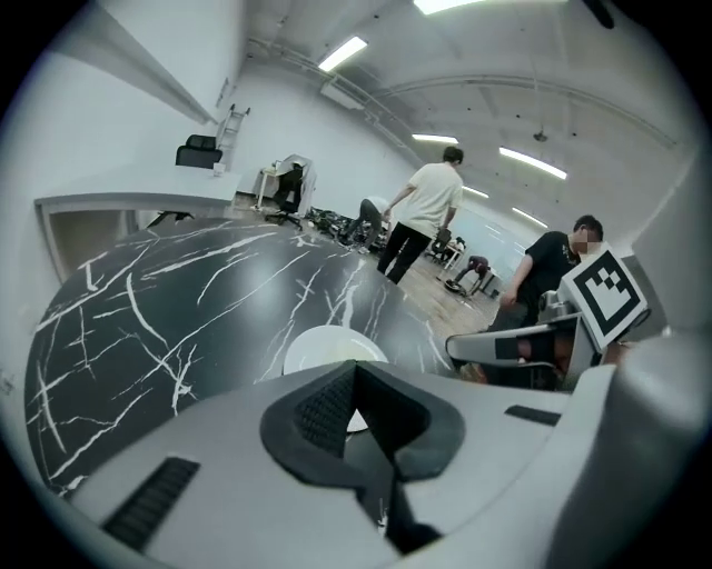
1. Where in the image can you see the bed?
I can't spot any bed.
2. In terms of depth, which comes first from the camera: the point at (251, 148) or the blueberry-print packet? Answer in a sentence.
I can't tell, because I don't see any blueberry-print packet.
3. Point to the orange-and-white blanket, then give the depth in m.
I don't see an orange-and-white blanket.
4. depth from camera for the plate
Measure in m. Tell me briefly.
Roughly 0.24 m.
